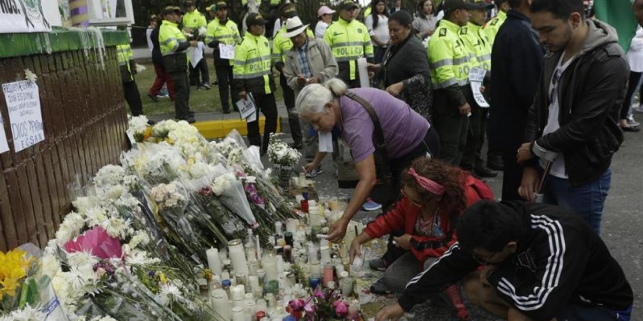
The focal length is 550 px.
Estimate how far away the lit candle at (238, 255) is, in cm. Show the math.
Edges: (233, 239), (242, 276)
True size ≈ 25.2 cm
Apparent size = √((242 - 233)² + (276 - 239)²) = 38 px
Depth = focal length × true size / apparent size = 550 × 25.2 / 38 = 364.7 cm
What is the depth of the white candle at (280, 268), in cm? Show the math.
Edges: (280, 255), (280, 277)
True size ≈ 15.0 cm
Apparent size = 277 - 255 = 22 px
Depth = focal length × true size / apparent size = 550 × 15.0 / 22 = 375.0 cm
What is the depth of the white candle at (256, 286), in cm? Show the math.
Edges: (252, 275), (259, 297)
True size ≈ 15.0 cm
Apparent size = √((259 - 252)² + (297 - 275)²) = 23 px
Depth = focal length × true size / apparent size = 550 × 15.0 / 23 = 358.7 cm
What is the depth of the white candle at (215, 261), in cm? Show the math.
Edges: (210, 248), (219, 275)
True size ≈ 19.2 cm
Apparent size = √((219 - 210)² + (275 - 248)²) = 28 px
Depth = focal length × true size / apparent size = 550 × 19.2 / 28 = 377.1 cm
